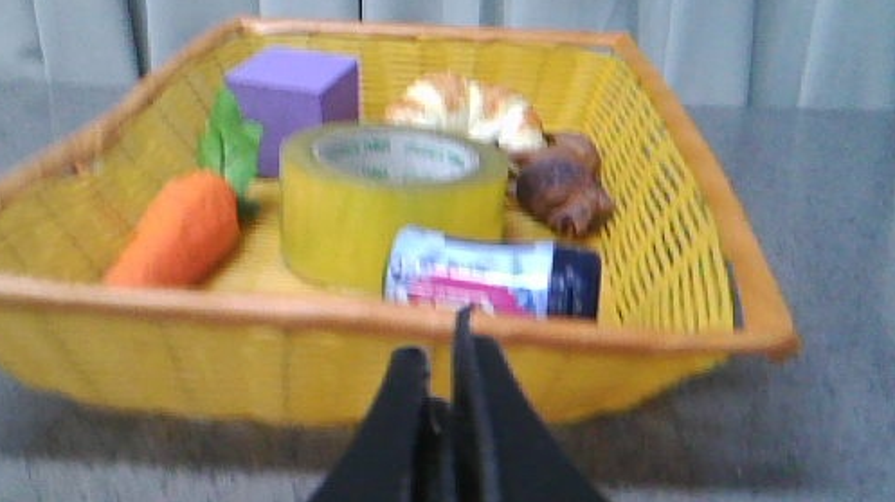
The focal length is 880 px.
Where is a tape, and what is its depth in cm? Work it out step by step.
Location: (357, 182)
Endpoints: (282, 201), (503, 220)
Size in the image = √((503 − 282)² + (220 − 201)²) = 222 px
Actual size ≈ 10.3 cm
Depth = focal length × actual size ÷ size in the image = 880 × 10.3 ÷ 222 = 40.8 cm
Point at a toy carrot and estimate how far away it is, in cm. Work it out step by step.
Location: (189, 227)
Endpoints: (164, 185), (240, 234)
Size in the image = √((240 − 164)² + (234 − 185)²) = 90 px
Actual size ≈ 4.2 cm
Depth = focal length × actual size ÷ size in the image = 880 × 4.2 ÷ 90 = 41.1 cm
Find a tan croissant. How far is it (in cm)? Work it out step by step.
Location: (449, 101)
Endpoints: (404, 93), (542, 128)
Size in the image = √((542 − 404)² + (128 − 93)²) = 142 px
Actual size ≈ 8.5 cm
Depth = focal length × actual size ÷ size in the image = 880 × 8.5 ÷ 142 = 52.7 cm
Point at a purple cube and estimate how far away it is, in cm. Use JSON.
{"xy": [289, 87], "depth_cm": 49.6}
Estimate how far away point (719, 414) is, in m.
0.328
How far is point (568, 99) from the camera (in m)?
0.613
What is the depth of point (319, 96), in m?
0.494
